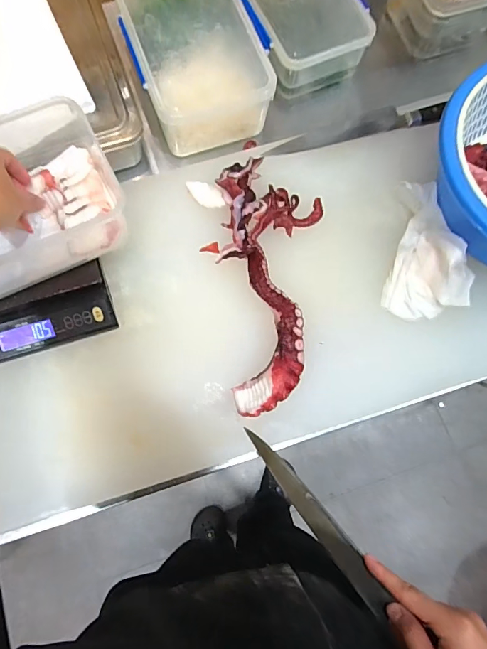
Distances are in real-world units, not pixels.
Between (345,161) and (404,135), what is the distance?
93 mm

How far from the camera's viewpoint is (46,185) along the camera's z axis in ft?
1.607

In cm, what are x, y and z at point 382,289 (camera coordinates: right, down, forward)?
(17.4, -4.0, 53.7)

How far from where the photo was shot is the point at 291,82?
0.629 m

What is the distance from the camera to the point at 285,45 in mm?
597

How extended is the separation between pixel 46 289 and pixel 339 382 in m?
0.372

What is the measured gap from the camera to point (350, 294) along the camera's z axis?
53.9cm

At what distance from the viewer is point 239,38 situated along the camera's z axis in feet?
1.926

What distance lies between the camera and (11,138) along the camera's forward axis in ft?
1.629

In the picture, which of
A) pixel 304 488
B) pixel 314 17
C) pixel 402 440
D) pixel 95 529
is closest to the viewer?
pixel 304 488

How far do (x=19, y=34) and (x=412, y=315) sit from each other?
2.134ft

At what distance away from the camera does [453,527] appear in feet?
4.235

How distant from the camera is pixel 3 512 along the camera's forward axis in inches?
17.22

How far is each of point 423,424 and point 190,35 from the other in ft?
4.171

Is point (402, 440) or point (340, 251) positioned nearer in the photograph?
point (340, 251)

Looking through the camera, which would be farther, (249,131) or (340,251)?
(249,131)

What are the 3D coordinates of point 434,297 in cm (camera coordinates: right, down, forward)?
(23.5, -2.9, 53.0)

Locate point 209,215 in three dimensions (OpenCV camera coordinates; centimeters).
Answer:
(-4.8, -13.9, 55.2)

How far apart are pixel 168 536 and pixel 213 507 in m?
0.159

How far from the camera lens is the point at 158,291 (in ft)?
1.692

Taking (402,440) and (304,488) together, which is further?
(402,440)

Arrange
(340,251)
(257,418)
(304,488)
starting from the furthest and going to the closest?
(340,251) > (257,418) > (304,488)

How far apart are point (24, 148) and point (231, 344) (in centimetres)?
35.6
